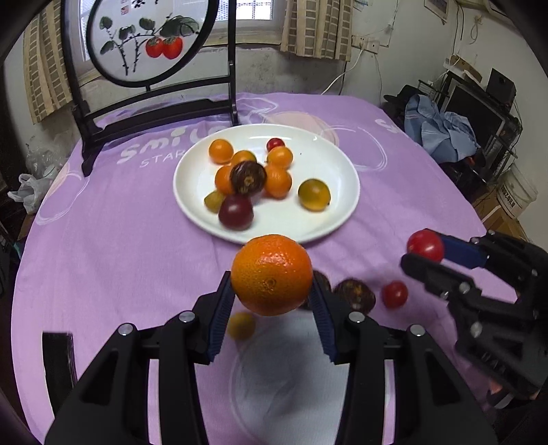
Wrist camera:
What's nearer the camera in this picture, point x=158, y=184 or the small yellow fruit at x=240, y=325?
Pretty sure it's the small yellow fruit at x=240, y=325.
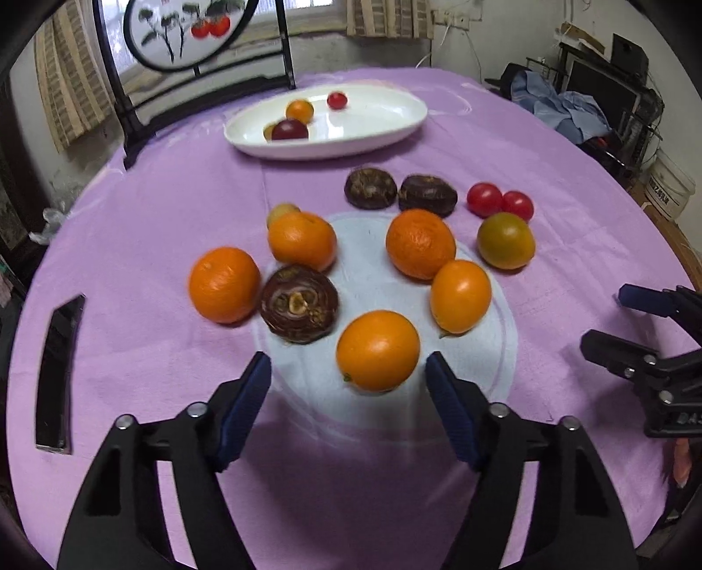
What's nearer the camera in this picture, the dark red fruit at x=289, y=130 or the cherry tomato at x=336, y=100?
Pretty sure it's the dark red fruit.
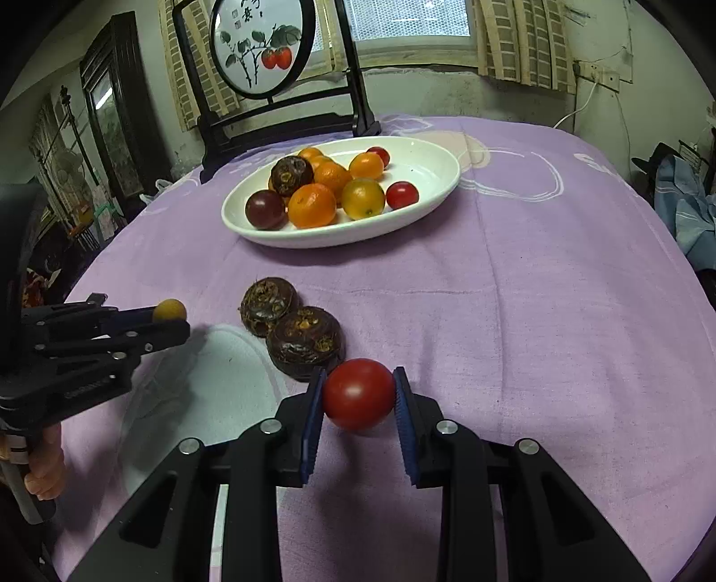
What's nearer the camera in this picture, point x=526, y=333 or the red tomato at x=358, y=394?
Pretty sure it's the red tomato at x=358, y=394.
